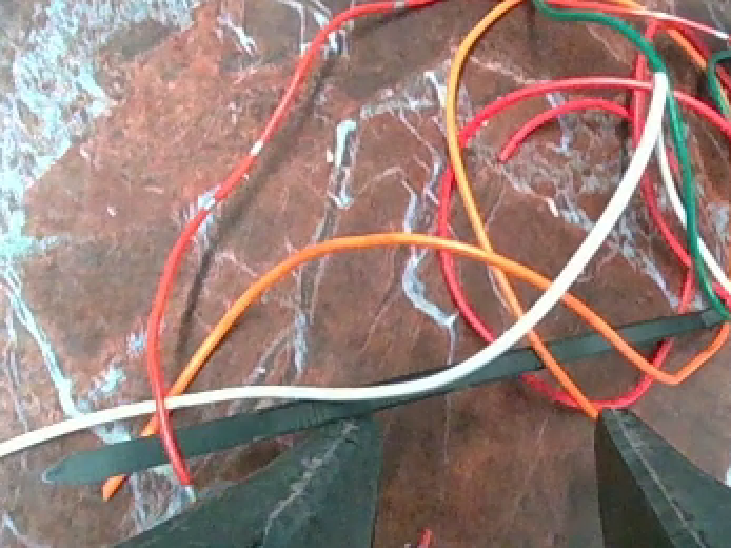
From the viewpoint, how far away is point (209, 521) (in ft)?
0.304

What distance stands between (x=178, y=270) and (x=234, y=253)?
0.010 m

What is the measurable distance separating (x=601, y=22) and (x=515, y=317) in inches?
2.89

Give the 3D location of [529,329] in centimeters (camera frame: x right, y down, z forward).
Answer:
(3.3, 1.1, 16.2)

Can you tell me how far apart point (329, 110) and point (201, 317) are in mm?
48

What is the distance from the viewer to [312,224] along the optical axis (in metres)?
0.161

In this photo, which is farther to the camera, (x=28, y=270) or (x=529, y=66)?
(x=529, y=66)

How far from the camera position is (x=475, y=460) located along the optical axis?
0.524 ft

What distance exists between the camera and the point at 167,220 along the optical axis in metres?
0.153

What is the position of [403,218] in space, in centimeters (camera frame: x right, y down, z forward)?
(0.8, -1.1, 16.7)

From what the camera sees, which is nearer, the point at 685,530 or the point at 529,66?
the point at 685,530

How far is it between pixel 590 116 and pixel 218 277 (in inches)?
3.64

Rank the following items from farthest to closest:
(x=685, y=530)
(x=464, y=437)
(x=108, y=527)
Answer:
(x=464, y=437) > (x=108, y=527) > (x=685, y=530)

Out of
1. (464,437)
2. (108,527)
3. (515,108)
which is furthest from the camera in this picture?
(515,108)

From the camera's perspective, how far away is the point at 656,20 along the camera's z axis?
0.651ft

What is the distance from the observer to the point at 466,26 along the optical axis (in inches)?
7.16

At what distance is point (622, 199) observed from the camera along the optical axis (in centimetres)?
16.6

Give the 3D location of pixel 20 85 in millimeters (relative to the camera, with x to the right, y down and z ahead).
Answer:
(-57, -31, 151)

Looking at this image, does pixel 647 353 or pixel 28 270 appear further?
pixel 647 353

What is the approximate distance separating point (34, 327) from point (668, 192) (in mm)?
135

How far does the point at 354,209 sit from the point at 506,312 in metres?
0.037

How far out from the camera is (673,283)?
0.184 m

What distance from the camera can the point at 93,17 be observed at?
0.516ft
